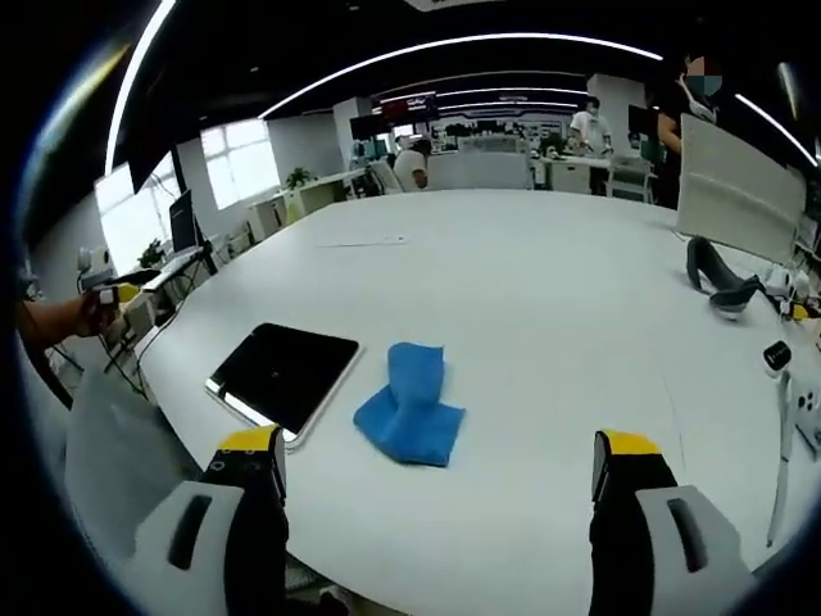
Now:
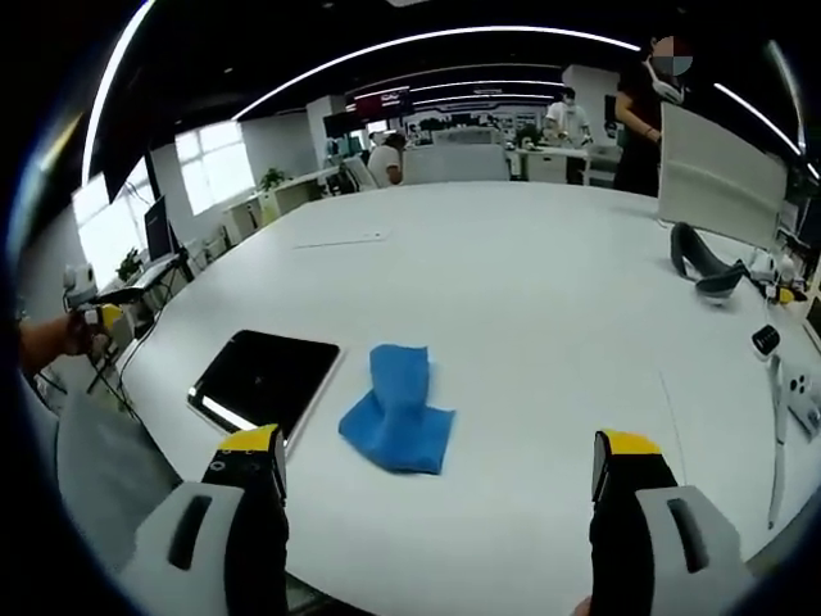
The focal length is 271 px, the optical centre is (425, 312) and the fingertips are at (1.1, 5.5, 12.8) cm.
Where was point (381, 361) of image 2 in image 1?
[398, 358]
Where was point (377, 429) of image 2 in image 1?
[390, 422]
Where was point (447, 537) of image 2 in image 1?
[448, 529]
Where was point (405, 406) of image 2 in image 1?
[418, 401]
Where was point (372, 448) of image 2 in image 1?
[384, 440]
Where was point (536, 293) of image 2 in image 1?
[552, 300]
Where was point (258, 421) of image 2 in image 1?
[270, 414]
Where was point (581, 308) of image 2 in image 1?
[595, 317]
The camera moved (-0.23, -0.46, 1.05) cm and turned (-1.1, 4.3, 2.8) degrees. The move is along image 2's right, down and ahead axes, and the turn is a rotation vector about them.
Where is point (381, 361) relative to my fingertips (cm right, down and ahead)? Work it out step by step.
In image 1: (398, 358)
Lens distortion: small
With the camera's turn undone = (398, 358) rotated by (1.1, -4.3, -2.8) degrees = (380, 355)
Shift in y = 355 - 361 = -6 px, too small to triangulate
Depth by eye ≈ 25.3 cm
Right of the camera = (x - centre x) * depth / focal length = (381 - 425) * 25.3 / 271 = -4.1 cm
Down from the camera = (y - centre y) * depth / focal length = (361 - 312) * 25.3 / 271 = 4.6 cm
Offset = (right, down, depth) - fingertips = (-4.1, 4.6, 25.3) - (1.1, 5.5, 12.8) = (-5.2, -0.9, 12.5) cm
Between the fingers? no
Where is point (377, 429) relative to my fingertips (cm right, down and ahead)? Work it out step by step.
In image 1: (390, 422)
Lens distortion: too large to triangulate
Depth by eye ≈ 21.0 cm
Right of the camera ≈ -4.0 cm
Down from the camera ≈ 9.8 cm
Offset = (right, down, depth) - fingertips = (-4.0, 9.8, 21.0) - (1.1, 5.5, 12.8) = (-5.1, 4.3, 8.2) cm
Between the fingers? no
